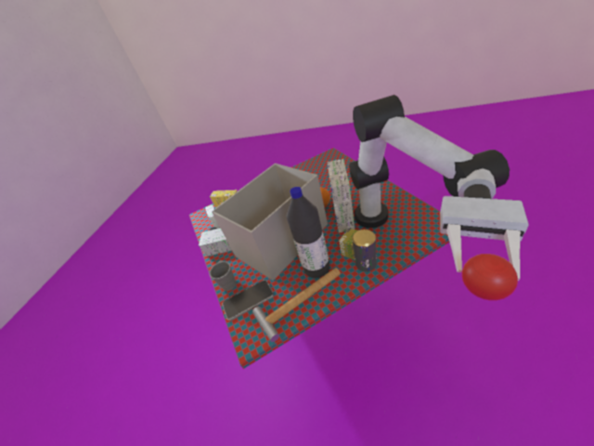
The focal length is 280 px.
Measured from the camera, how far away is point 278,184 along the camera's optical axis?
3.544ft

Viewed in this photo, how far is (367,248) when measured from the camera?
0.79 meters

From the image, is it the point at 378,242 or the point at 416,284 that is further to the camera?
the point at 416,284

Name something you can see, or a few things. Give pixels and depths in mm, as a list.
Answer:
- box [341, 195]: 905 mm
- cup [219, 271]: 933 mm
- hammer [290, 305]: 809 mm
- can [365, 250]: 796 mm

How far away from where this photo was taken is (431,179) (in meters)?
2.32

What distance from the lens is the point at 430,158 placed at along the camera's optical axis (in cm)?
65.6

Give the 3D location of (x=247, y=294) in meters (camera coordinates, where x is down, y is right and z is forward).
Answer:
(0.224, -0.157, 0.891)

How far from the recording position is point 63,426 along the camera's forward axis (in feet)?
4.91

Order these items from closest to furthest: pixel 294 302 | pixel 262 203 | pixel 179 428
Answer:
pixel 294 302 → pixel 262 203 → pixel 179 428

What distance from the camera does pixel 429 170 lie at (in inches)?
95.15

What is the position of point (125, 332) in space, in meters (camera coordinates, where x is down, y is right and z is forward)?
(0.719, -1.128, 1.862)

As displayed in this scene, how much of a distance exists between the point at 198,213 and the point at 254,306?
63.5cm

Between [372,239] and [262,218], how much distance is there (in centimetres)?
44.7

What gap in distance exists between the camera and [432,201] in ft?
7.00

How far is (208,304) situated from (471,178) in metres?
1.72

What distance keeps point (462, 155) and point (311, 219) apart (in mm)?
378

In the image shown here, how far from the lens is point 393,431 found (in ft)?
3.87

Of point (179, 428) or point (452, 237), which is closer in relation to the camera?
point (452, 237)
